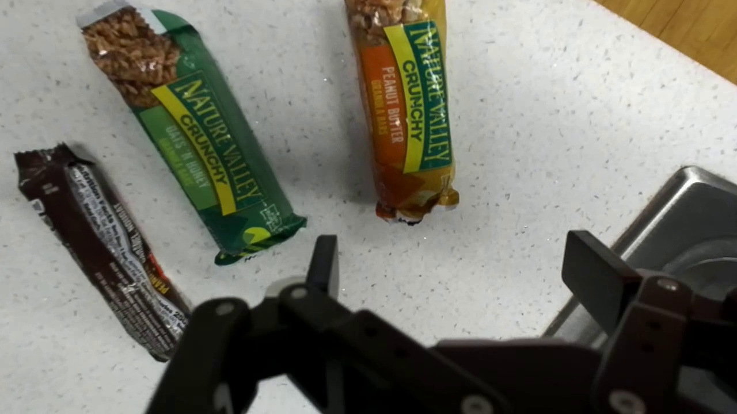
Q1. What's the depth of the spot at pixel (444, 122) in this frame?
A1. 0.194 m

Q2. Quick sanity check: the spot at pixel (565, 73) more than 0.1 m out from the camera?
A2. Yes

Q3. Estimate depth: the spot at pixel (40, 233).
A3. 0.235 m

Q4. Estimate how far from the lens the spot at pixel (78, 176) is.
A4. 0.203 m

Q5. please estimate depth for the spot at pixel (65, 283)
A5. 0.249 m

